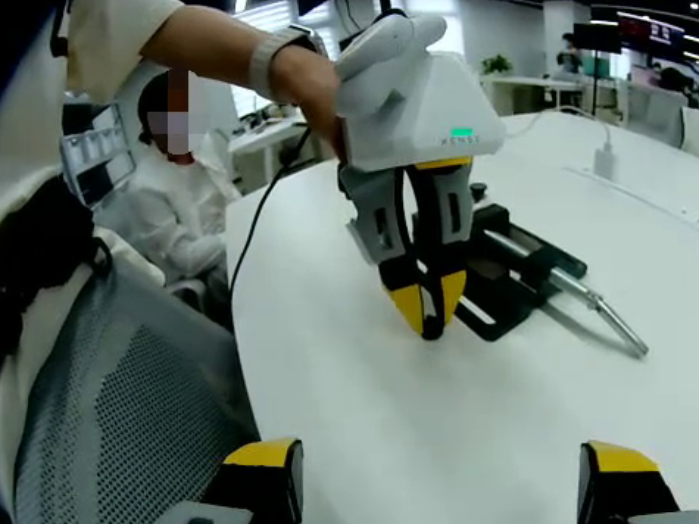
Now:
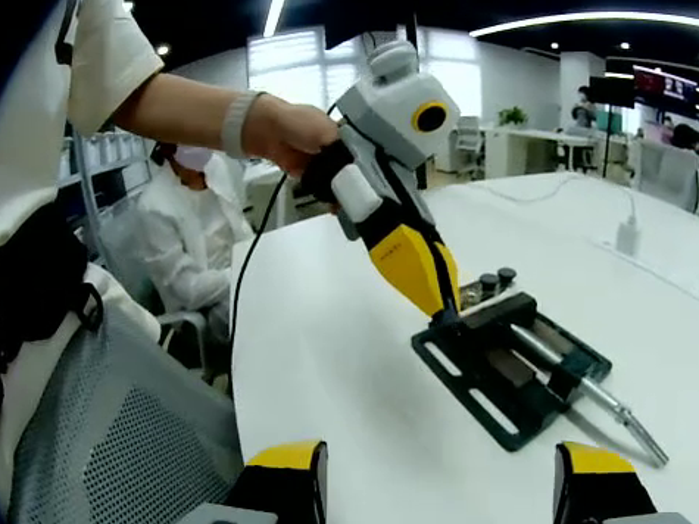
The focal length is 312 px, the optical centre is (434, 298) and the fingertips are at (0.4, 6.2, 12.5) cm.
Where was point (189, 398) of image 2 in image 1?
[193, 333]
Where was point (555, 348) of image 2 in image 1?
[528, 248]
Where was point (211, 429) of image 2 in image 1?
[214, 360]
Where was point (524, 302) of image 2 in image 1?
[496, 211]
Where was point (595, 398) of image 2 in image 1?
[566, 287]
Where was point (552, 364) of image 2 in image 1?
[522, 258]
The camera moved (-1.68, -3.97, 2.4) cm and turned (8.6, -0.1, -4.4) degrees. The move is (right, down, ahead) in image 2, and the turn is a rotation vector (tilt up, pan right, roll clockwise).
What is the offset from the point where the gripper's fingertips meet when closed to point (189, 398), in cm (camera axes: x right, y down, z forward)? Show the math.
Match in image 1: (193, 333)
Lens distortion: too large to triangulate
Depth by eye ~ 20.0 cm
Right of the camera ~ -21.4 cm
Down from the camera ~ 8.7 cm
Offset = (right, down, depth) - fingertips = (-21.4, 8.7, 20.0) - (0.4, 6.2, 12.5) = (-21.8, 2.5, 7.5) cm
Between the fingers? no
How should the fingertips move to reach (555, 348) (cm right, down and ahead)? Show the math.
Match in image 1: (528, 248)
Lens distortion: too large to triangulate
Depth by eye ~ 25.5 cm
Right of the camera ~ 10.6 cm
Down from the camera ~ 4.3 cm
Offset = (right, down, depth) - fingertips = (10.6, 4.3, 25.5) - (0.4, 6.2, 12.5) = (10.2, -1.9, 13.0) cm
Between the fingers? no
